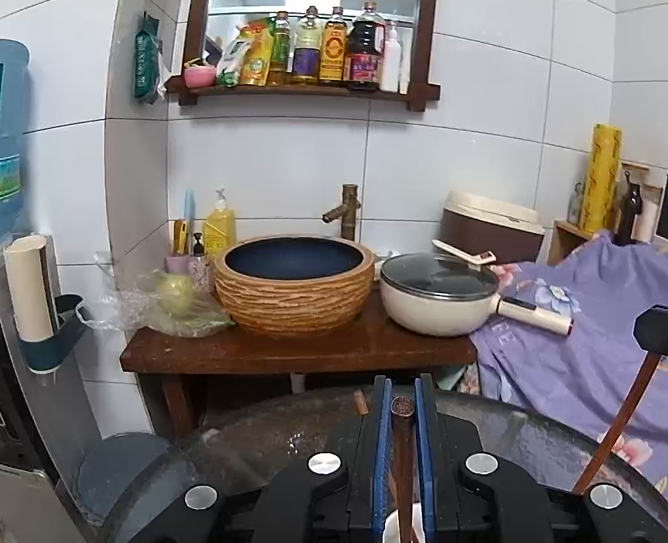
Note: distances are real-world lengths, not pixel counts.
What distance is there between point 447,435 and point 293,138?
1.125m

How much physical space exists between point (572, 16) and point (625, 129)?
17.82 inches

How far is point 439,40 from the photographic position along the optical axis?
1.045 metres

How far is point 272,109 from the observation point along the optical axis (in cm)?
108.6

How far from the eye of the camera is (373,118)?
3.667ft

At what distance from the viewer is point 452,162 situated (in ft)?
3.869

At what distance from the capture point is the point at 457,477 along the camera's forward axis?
7.1 centimetres

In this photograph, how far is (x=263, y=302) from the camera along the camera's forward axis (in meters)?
0.812

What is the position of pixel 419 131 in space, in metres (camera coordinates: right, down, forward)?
(0.246, -0.425, 1.140)

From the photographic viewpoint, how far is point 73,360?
82.6 centimetres

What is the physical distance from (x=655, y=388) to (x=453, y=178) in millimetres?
848

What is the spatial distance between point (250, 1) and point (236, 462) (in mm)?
1150

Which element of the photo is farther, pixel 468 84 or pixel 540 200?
pixel 540 200

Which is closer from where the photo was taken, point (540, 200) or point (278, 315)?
point (278, 315)

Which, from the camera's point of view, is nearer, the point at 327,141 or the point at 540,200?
the point at 327,141

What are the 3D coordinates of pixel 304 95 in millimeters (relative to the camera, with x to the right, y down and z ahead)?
(-98, -503, 1078)

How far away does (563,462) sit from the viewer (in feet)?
1.621
